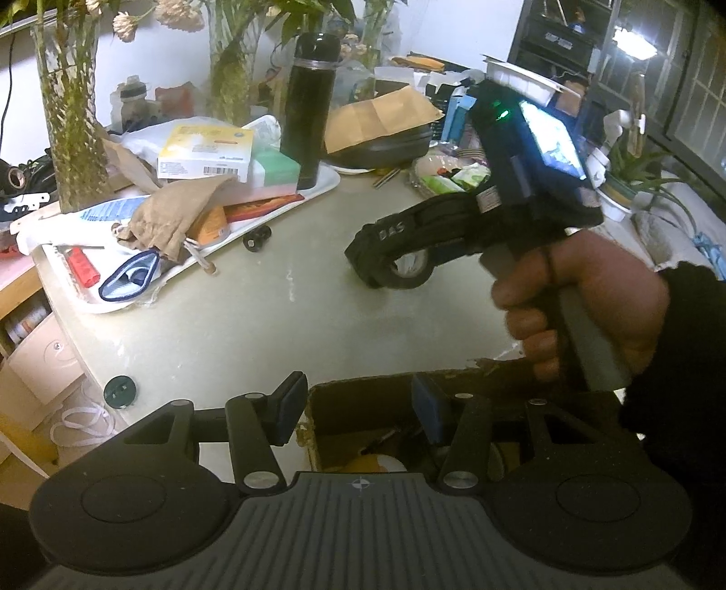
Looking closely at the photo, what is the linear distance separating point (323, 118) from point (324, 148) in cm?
11.7

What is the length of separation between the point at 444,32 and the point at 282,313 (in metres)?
1.526

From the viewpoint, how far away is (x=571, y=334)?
15.9cm

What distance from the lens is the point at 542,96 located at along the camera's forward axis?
742 millimetres

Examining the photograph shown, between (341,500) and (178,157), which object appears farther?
(178,157)

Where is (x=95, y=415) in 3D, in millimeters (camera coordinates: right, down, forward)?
(-605, 257, 563)

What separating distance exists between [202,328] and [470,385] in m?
0.235

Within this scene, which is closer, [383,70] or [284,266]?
[284,266]

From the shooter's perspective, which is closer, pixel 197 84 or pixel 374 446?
pixel 374 446

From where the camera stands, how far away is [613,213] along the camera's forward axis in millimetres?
1317

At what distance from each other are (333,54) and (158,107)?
0.530 m

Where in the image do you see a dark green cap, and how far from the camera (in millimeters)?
(119, 390), 216 millimeters

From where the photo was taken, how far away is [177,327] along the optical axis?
28.2 centimetres

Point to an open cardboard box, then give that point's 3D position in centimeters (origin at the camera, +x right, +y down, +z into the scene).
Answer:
[363, 427], at (0.3, 8.8, 22.9)

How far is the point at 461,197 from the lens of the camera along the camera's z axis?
188 mm

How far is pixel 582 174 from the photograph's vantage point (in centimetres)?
17.0

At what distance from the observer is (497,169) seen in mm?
157

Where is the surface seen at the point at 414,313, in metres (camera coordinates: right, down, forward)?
(0.058, 0.012, 0.354)

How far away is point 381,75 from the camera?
690 millimetres

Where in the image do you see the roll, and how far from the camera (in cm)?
(411, 272), 31.0 cm
